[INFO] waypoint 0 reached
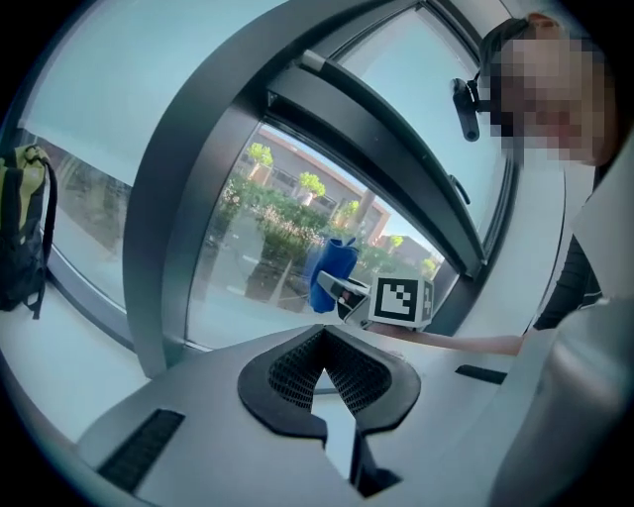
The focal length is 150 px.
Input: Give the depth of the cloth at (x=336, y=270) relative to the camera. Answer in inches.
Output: ~10.9 inches
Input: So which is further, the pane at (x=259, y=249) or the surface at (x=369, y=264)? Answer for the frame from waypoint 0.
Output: the surface at (x=369, y=264)
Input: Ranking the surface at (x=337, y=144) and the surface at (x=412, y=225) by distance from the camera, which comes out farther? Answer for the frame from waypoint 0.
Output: the surface at (x=412, y=225)
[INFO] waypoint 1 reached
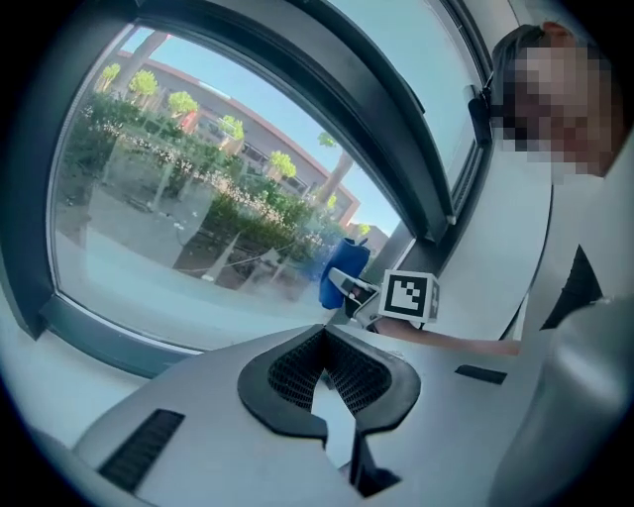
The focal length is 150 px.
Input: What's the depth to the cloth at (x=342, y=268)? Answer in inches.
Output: ~11.5 inches
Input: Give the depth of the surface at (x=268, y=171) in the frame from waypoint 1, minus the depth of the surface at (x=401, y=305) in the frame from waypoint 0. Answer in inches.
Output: 3.2 inches
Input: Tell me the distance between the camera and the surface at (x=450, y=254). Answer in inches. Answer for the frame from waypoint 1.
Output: ~14.6 inches
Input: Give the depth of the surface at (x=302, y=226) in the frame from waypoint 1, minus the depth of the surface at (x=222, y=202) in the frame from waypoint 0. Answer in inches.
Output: 3.1 inches
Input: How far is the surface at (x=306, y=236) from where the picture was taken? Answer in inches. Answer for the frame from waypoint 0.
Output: ~13.1 inches
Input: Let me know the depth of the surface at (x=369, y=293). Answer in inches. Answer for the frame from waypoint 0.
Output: ~8.1 inches
